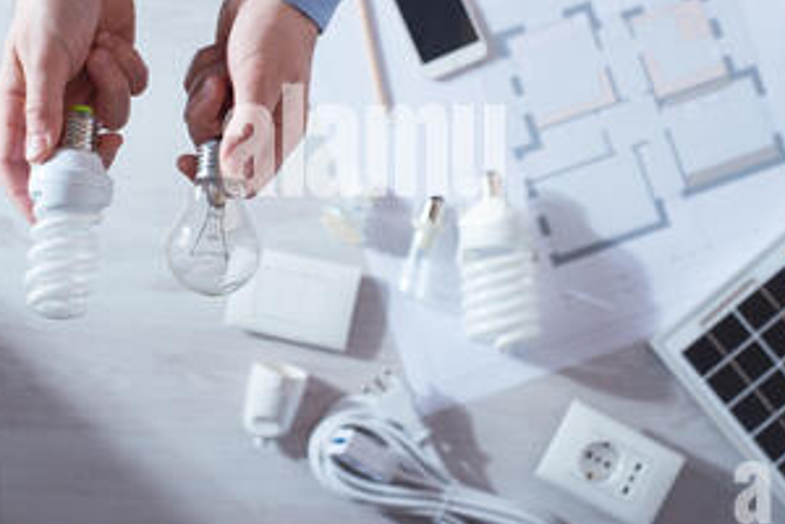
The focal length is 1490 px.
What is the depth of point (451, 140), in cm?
133.0
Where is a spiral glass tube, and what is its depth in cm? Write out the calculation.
Position in the image: (66, 221)
Edges: (53, 318), (82, 108)
Apparent size = √((82 - 53)² + (318 - 108)²) = 212 px
Physical size ≈ 15.1 cm
Depth = focal length · physical size / apparent size = 1490 · 15.1 / 212 = 106.1 cm
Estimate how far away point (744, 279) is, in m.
1.278
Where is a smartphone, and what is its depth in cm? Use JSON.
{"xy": [433, 3], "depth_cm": 133.6}
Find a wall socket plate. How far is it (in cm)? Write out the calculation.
Position in the image: (610, 465)
Edges: (553, 438), (668, 493)
Apparent size = √((668 - 553)² + (493 - 438)²) = 127 px
Physical size ≈ 11.1 cm
Depth = focal length · physical size / apparent size = 1490 · 11.1 / 127 = 130.2 cm
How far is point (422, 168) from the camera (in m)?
1.325
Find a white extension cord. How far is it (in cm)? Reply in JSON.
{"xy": [412, 472], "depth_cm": 129.2}
